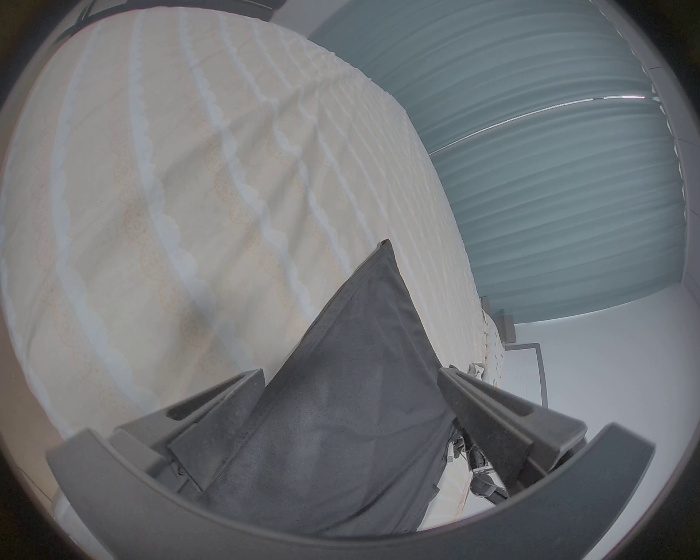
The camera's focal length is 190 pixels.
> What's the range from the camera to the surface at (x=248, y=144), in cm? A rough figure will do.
15cm
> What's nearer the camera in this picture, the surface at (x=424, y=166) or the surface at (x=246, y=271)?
The surface at (x=246, y=271)
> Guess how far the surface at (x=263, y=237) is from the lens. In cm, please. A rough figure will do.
15cm
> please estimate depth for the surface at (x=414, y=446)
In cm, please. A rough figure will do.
27cm
